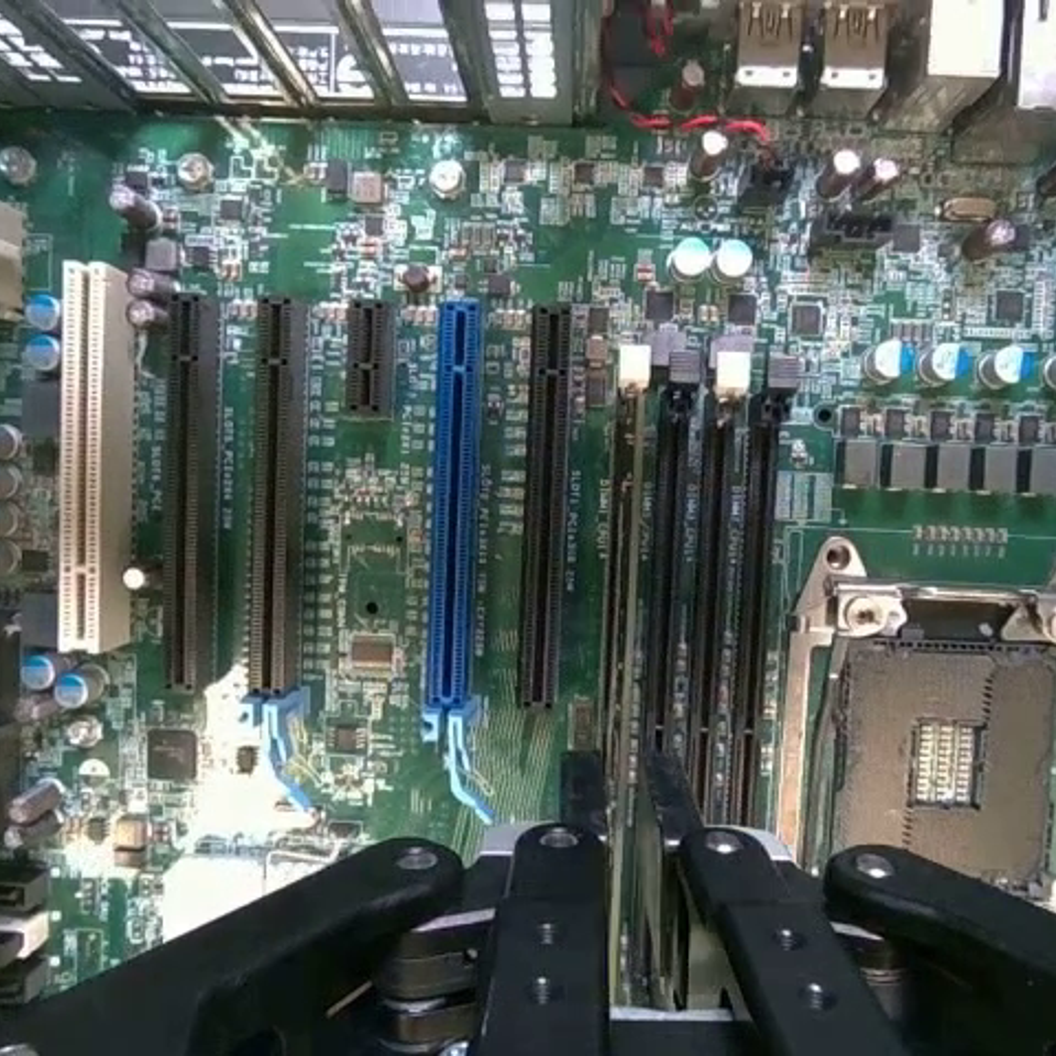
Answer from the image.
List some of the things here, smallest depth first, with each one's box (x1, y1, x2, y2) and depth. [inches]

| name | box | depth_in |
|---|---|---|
| silver cylindrical capacitor | [689, 130, 730, 180] | 7.2 |
| silver cylindrical capacitor | [961, 218, 1016, 262] | 7.2 |
| white PCI slot | [57, 262, 136, 653] | 7.3 |
| silver cylindrical capacitor | [977, 345, 1025, 389] | 7.4 |
| black PCIe slot | [642, 385, 695, 752] | 7.4 |
| silver cylindrical capacitor | [711, 240, 755, 284] | 7.4 |
| silver cylindrical capacitor | [108, 185, 163, 231] | 7.5 |
| black PCIe slot | [163, 293, 220, 691] | 7.5 |
| black RAM slot | [345, 299, 396, 418] | 7.5 |
| black PCIe slot | [246, 297, 308, 693] | 7.6 |
| black PCIe slot | [519, 306, 572, 708] | 7.6 |
| blue PCIe slot | [422, 301, 491, 821] | 7.7 |
| silver cylindrical capacitor | [53, 662, 110, 711] | 7.8 |
| silver cylindrical capacitor | [7, 777, 66, 825] | 7.9 |

